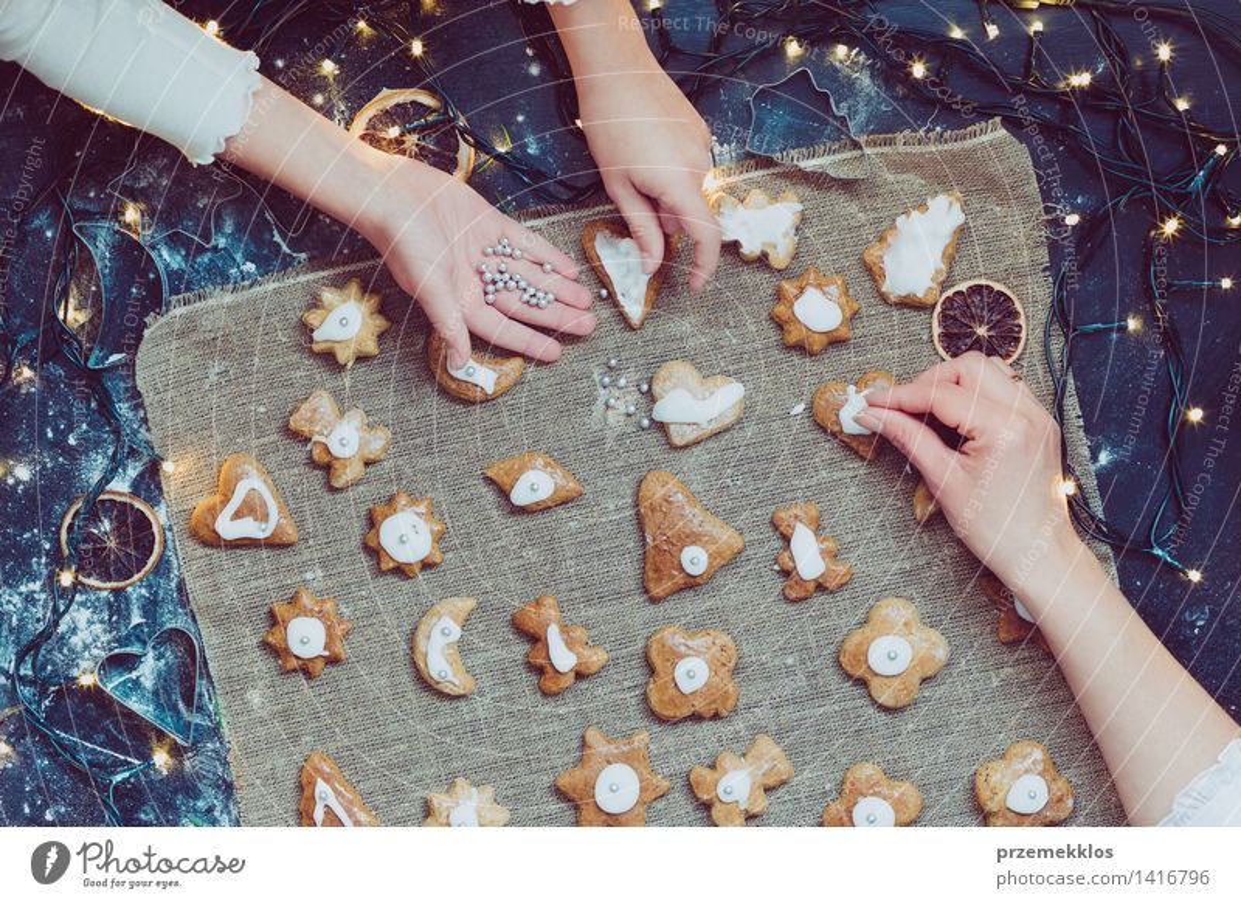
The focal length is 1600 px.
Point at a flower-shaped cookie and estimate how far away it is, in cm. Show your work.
Pixel: (611, 781)
Edge pixels: (577, 815), (649, 745)
Size in pixels = sqrt((649 - 577)**2 + (815 - 745)**2) = 100 px
Actual size ~ 5.3 cm
Distance from the camera = focal length * actual size / size in pixels = 1600 * 5.3 / 100 = 84.8 cm
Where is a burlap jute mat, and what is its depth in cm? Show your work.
Pixel: (596, 536)
Edge pixels: (185, 567), (1092, 489)
Size in pixels = sqrt((1092 - 185)**2 + (567 - 489)**2) = 910 px
Actual size ~ 49.0 cm
Distance from the camera = focal length * actual size / size in pixels = 1600 * 49.0 / 910 = 86.2 cm
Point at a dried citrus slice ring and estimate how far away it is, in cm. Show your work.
Pixel: (414, 129)
Edge pixels: (362, 107), (475, 155)
Size in pixels = sqrt((475 - 362)**2 + (155 - 107)**2) = 123 px
Actual size ~ 6.8 cm
Distance from the camera = focal length * actual size / size in pixels = 1600 * 6.8 / 123 = 88.5 cm
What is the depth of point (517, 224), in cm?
85.6
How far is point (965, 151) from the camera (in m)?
0.863
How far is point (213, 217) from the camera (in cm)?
88.0
